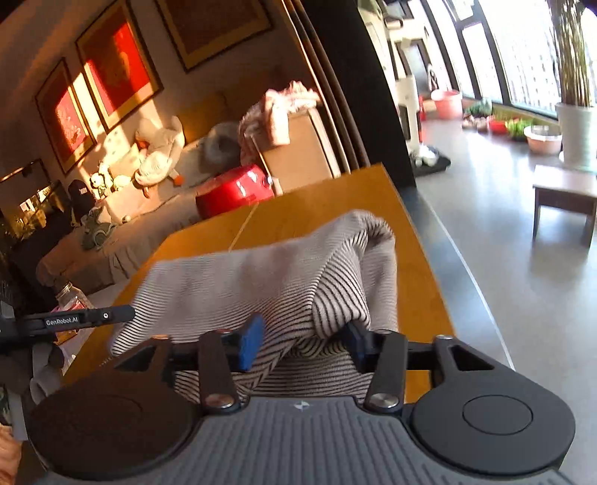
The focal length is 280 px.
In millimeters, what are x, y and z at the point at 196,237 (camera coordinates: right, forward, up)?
(-219, 554, 34)

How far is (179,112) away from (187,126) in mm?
150

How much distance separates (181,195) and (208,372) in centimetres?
168.6

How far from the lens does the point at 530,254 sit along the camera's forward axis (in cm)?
81.9

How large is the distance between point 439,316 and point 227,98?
1.87 m

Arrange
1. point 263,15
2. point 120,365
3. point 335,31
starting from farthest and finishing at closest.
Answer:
point 263,15 → point 335,31 → point 120,365

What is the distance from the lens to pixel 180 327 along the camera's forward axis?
200 millimetres

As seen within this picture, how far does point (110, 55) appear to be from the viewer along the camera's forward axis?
1.44 metres

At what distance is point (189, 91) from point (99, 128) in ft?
3.33

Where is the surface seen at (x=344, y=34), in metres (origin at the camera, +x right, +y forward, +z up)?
(0.218, 1.060, 1.091)

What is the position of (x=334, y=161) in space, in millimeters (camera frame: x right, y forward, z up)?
(135, 1080, 372)

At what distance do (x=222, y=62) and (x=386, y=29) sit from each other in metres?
1.11

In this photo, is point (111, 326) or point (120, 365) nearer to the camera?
point (120, 365)

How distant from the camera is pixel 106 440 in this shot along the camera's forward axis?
0.121 feet

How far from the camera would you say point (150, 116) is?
1721mm

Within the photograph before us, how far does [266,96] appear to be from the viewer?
91.4 cm

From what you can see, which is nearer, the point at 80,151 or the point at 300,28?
the point at 300,28

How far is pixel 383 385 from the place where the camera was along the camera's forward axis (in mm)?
62

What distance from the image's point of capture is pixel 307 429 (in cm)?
4.9

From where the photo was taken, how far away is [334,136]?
3.587ft

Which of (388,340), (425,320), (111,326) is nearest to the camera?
(388,340)

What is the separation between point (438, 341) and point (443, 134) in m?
2.92

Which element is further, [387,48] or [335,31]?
[387,48]
